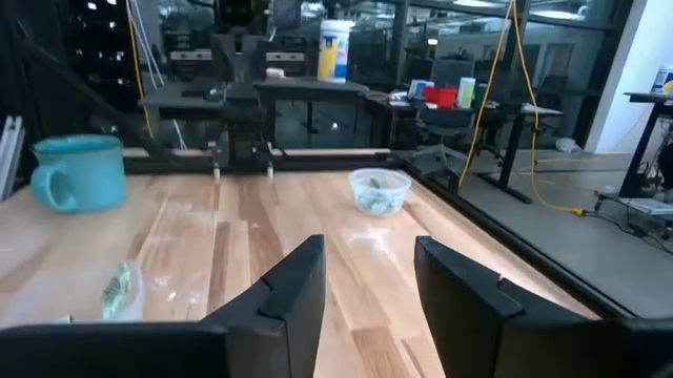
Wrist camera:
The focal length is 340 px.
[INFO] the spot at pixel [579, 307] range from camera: 1.3 ft
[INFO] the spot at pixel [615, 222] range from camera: 9.2 ft
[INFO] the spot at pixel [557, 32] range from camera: 13.9 ft
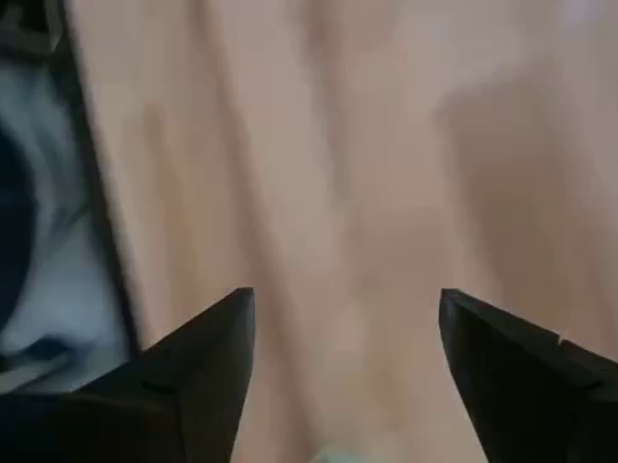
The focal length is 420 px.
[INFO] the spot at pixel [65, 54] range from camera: 0.8 ft
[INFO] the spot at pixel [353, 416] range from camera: 0.6 ft
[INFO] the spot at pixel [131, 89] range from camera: 0.8 ft
